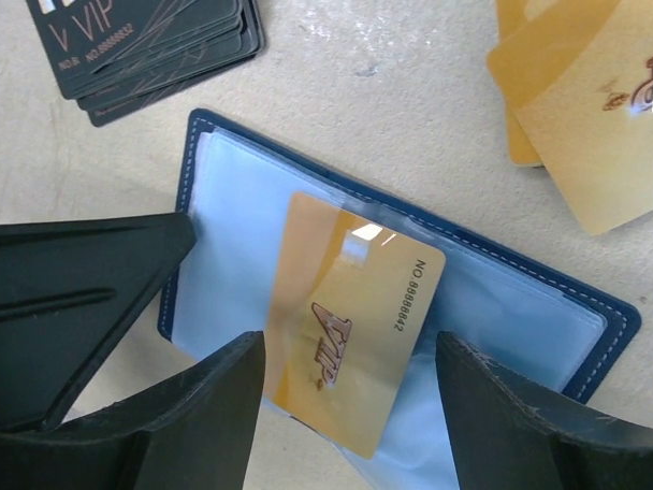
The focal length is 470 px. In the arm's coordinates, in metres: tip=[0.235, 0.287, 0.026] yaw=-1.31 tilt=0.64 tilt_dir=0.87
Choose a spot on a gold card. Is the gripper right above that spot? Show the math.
Gold card: at (358, 276)
Where the gripper would land: (357, 338)
Error right in the picture ≈ 0.001 m
Error up in the picture ≈ 0.022 m
Picture right, in the arm's axes = (cos(yaw), sin(yaw)) = (cos(-1.31), sin(-1.31)) = (0.258, -0.966)
Picture up, in the arm's axes = (-sin(yaw), cos(yaw)) = (0.966, 0.258)
Move = error right * picture right + error up * picture up = 0.001 * (0.258, -0.966) + 0.022 * (0.966, 0.258) = (0.022, 0.005) m
New position = tip + move = (0.235, 0.287) + (0.022, 0.005) = (0.257, 0.292) m
Distance to move = sqrt(0.022^2 + 0.005^2) = 0.023 m
Lined up (within 0.02 m)? 0.023 >= 0.02, so no
